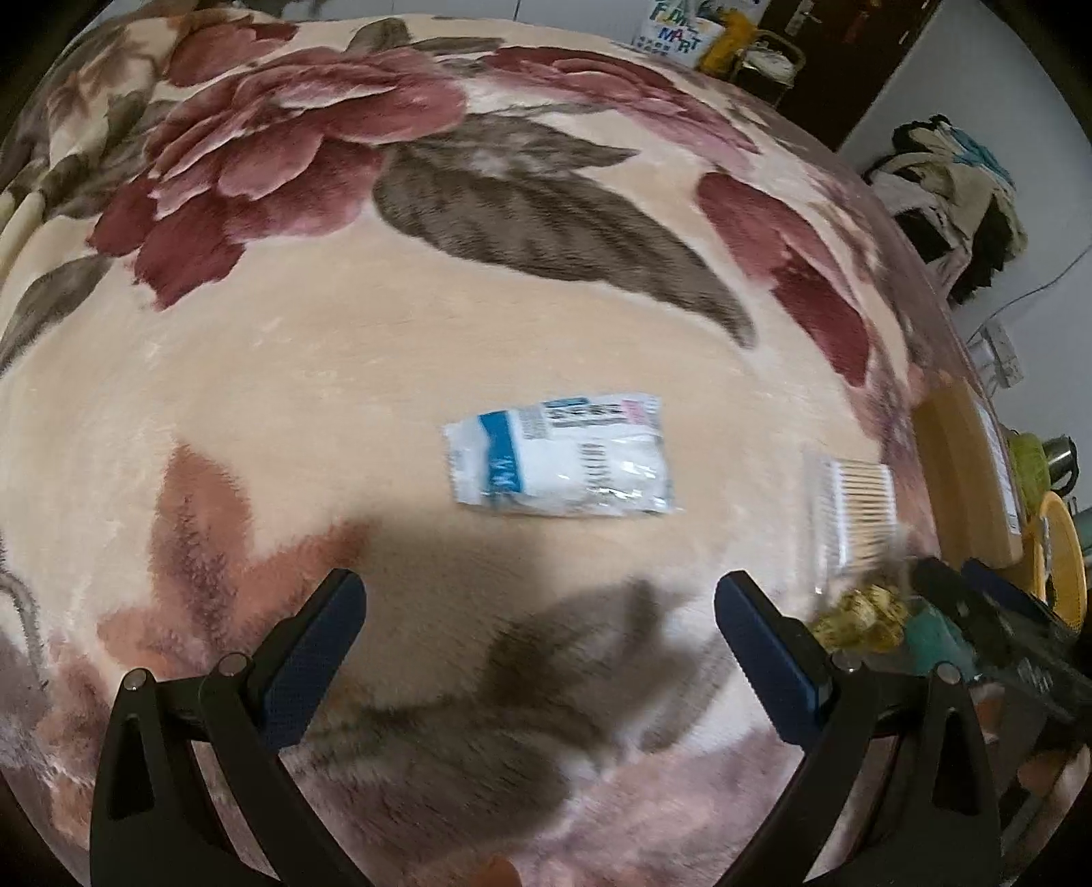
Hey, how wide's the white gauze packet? 2.0 in
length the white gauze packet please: 3.6 in
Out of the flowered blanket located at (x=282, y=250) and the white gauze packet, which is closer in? The white gauze packet
